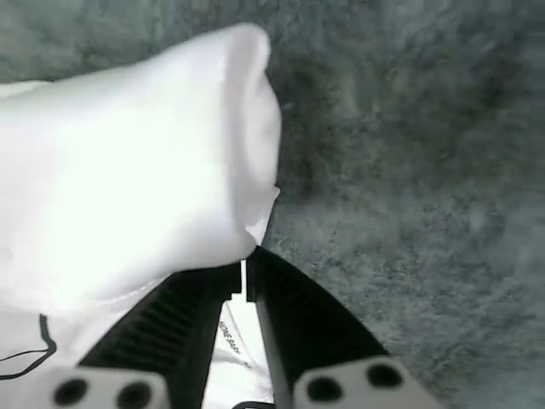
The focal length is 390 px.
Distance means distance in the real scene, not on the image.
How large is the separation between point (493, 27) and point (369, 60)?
0.028 meters

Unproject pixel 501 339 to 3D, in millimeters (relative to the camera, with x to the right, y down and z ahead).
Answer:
(106, 64, 176)

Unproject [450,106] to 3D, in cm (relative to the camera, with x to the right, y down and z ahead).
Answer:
(4.9, -2.5, 10.3)

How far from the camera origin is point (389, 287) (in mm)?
156

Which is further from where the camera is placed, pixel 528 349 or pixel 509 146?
pixel 528 349

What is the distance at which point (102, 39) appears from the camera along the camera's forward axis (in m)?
0.097

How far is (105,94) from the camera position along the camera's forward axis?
11.1cm

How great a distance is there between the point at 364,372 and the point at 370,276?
0.263 feet

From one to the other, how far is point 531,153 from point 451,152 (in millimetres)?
23

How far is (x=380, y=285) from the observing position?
15.5 cm

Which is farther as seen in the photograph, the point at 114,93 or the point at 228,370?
the point at 228,370

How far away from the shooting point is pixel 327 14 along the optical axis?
0.297 ft

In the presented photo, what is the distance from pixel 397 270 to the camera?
0.149 meters

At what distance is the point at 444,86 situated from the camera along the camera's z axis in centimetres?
10.0

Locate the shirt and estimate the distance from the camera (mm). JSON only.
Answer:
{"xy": [128, 171], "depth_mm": 125}

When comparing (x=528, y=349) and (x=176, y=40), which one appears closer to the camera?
(x=176, y=40)

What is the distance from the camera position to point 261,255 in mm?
128

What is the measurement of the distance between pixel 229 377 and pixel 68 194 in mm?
123
